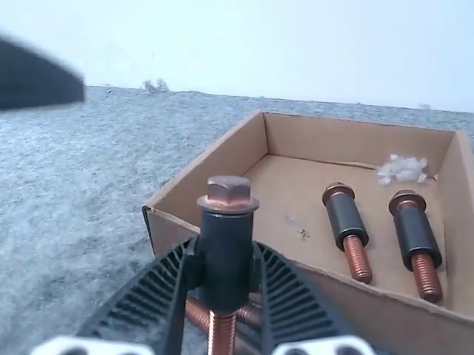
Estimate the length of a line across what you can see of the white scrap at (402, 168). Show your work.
Actual size ≈ 1.8 cm
Endpoints: (401, 156), (403, 181)
Size in pixels = √((403 - 401)² + (181 - 156)²) = 25 px
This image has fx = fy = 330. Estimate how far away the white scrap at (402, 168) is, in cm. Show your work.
Depth = focal length · actual size / size in pixels = 330 · 1.8 / 25 = 23.8 cm
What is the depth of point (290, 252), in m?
0.20
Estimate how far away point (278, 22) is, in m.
0.40
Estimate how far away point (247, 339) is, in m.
0.15
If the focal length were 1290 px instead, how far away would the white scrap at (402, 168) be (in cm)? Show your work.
Depth = focal length · actual size / size in pixels = 1290 · 1.8 / 25 = 92.9 cm
